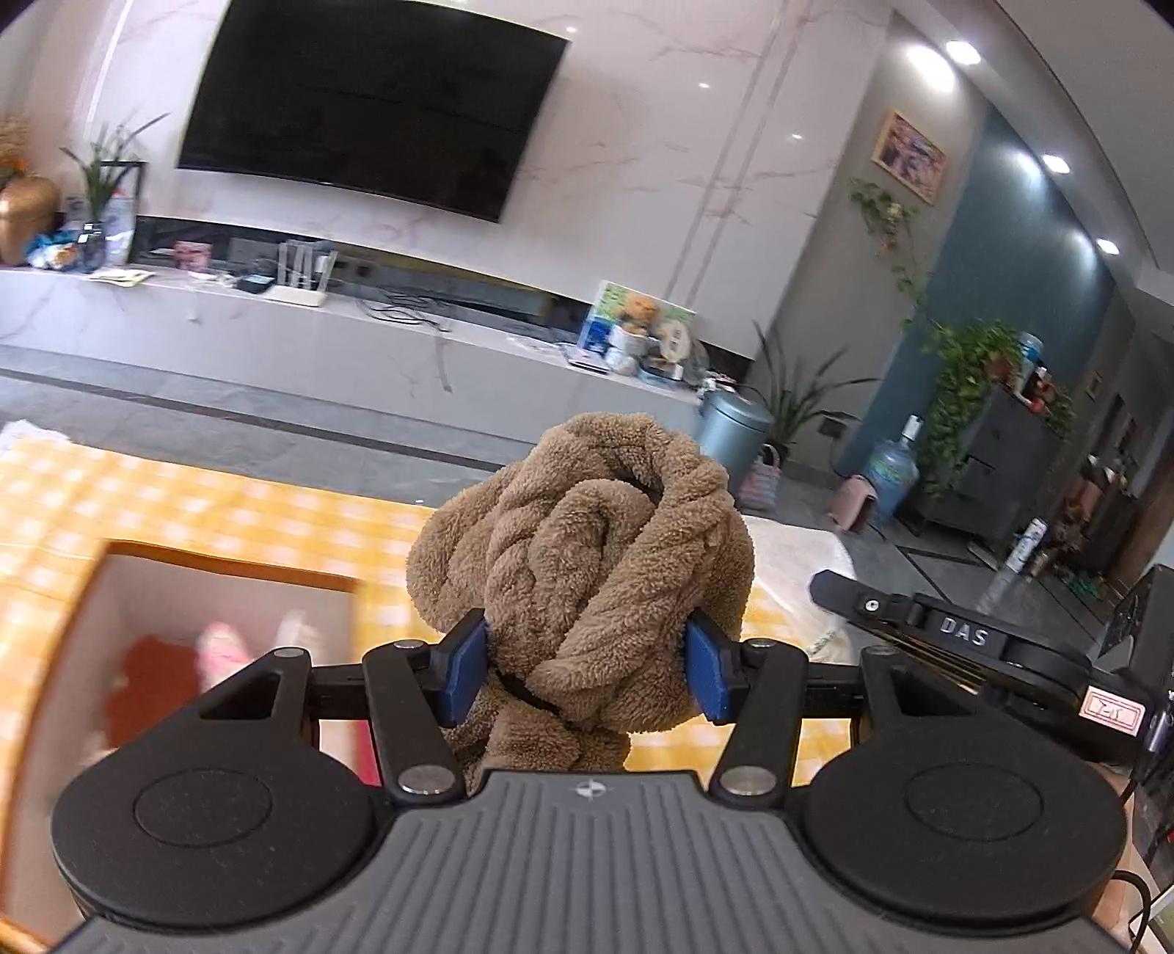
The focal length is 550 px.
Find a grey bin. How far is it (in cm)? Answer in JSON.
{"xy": [734, 433], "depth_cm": 168.3}
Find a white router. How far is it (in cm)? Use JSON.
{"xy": [297, 282], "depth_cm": 147.9}
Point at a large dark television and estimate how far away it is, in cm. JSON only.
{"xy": [374, 103], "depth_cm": 121.5}
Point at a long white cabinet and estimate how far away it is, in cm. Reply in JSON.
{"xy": [242, 330], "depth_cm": 134.5}
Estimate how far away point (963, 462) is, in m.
2.22
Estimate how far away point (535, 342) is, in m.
1.77
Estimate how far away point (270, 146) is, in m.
1.20
